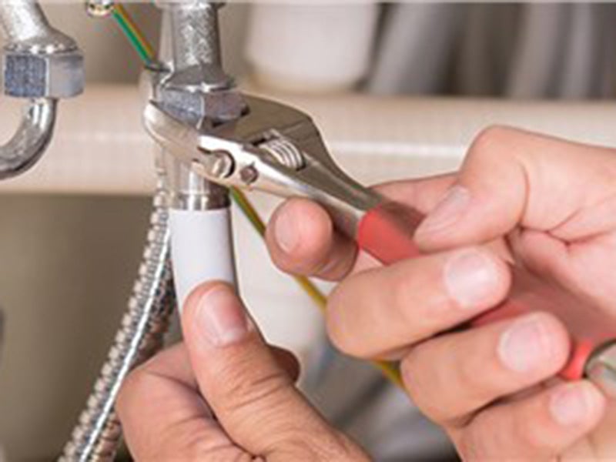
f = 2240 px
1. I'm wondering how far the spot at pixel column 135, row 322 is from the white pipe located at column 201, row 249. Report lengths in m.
0.063 metres
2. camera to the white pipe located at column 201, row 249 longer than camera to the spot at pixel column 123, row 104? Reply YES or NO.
NO
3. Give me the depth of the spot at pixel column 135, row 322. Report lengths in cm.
69.1 centimetres
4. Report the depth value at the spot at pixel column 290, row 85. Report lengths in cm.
85.5 centimetres
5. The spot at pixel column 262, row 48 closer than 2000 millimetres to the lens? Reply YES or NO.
YES
